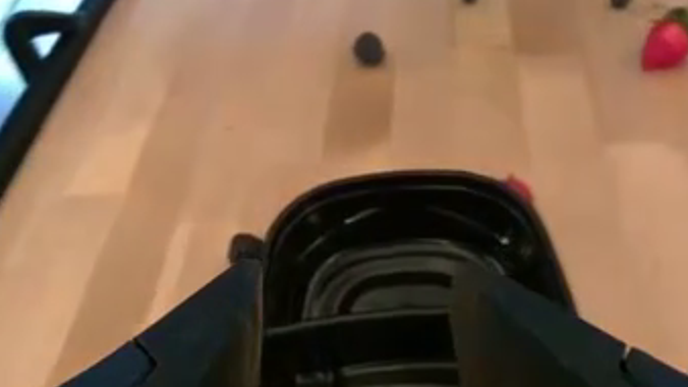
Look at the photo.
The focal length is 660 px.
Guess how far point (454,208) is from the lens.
38.0 cm
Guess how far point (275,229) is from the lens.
35.6 cm
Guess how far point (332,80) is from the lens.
52.1 cm
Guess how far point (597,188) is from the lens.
41.9 cm
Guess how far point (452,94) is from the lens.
49.4 cm
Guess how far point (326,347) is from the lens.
33.7 cm
